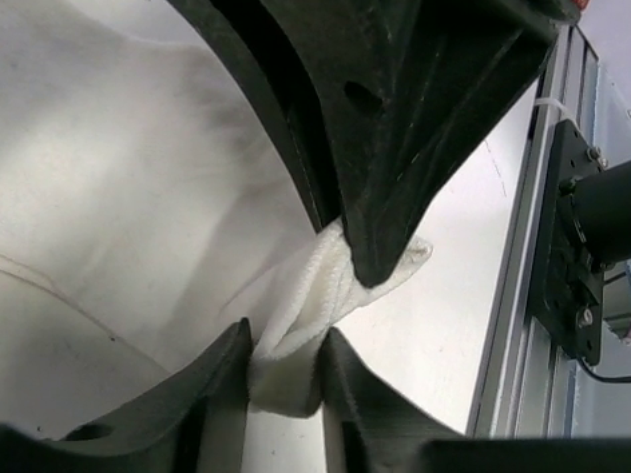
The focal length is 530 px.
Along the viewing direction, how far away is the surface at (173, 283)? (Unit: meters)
0.162m
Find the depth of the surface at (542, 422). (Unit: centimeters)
27.7cm
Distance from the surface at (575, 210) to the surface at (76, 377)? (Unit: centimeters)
32.4cm
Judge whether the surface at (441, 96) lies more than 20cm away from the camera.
nope
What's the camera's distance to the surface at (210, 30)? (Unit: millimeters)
103mm
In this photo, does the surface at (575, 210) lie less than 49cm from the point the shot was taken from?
yep
